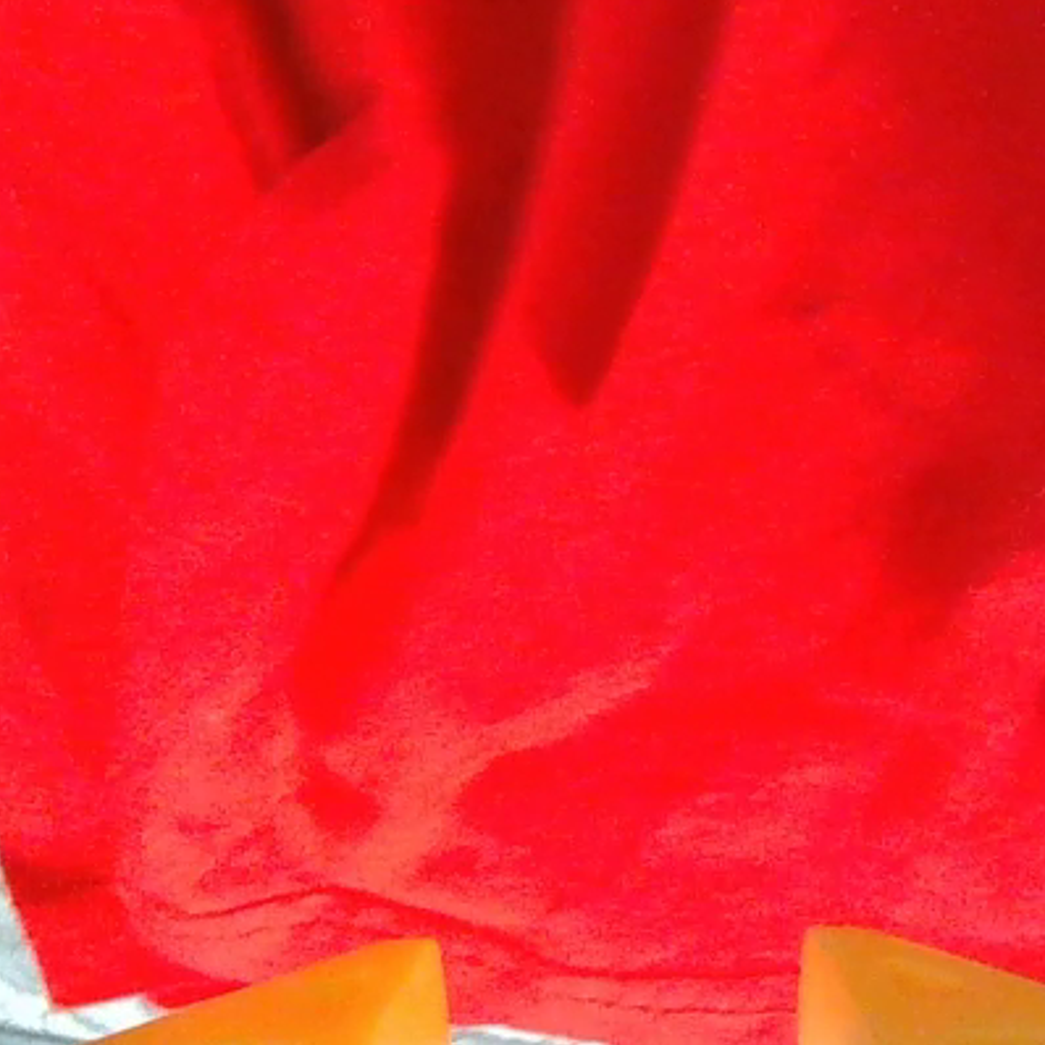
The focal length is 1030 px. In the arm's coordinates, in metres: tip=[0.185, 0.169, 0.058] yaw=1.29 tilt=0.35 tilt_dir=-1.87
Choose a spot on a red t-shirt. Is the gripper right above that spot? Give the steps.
Red t-shirt: at (639, 434)
Going straight down, the gripper lands at: (738, 735)
Offset right in the image ≈ -0.012 m
Offset up in the image ≈ 0.039 m
Image right, in the arm's axes = (cos(yaw), sin(yaw)) = (cos(1.29), sin(1.29)) = (0.277, 0.961)
Image up, in the arm's axes = (-sin(yaw), cos(yaw)) = (-0.961, 0.277)
Move = offset right × image right + offset up × image up = -0.012 × (0.277, 0.961) + 0.039 × (-0.961, 0.277) = (-0.041, -0.001) m
Goal = tip + move = (0.185, 0.169) + (-0.041, -0.001) = (0.144, 0.168) m
Distance to move = √((-0.041)² + (-0.001)²) = 0.041 m
Lined up (within 0.02 m)? 0.041 ≥ 0.02, so no
